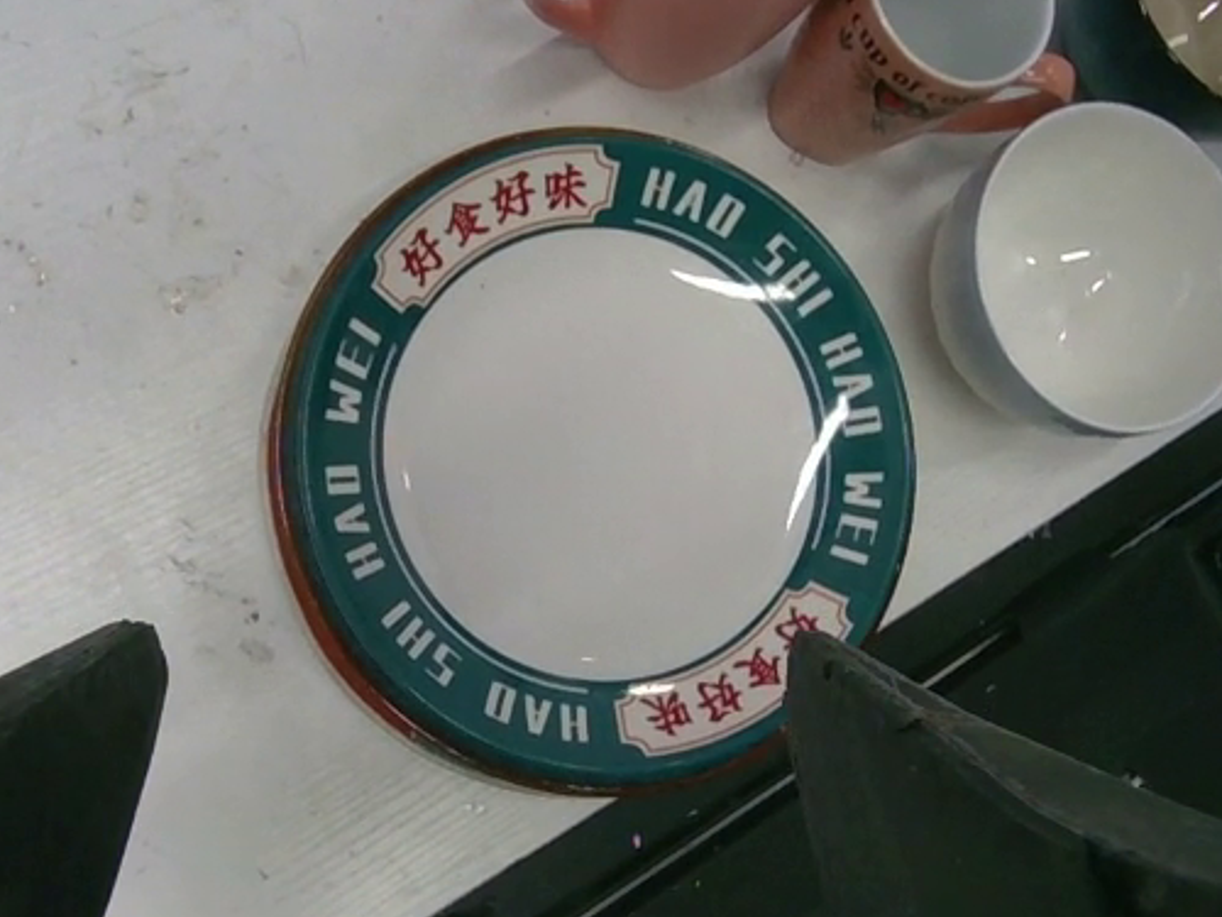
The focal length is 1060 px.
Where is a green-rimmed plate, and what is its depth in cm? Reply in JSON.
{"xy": [595, 470], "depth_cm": 34.9}
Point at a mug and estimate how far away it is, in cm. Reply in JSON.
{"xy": [927, 30], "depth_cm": 36.1}
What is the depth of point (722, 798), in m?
0.390
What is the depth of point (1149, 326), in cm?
39.8
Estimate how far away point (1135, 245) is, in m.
0.399
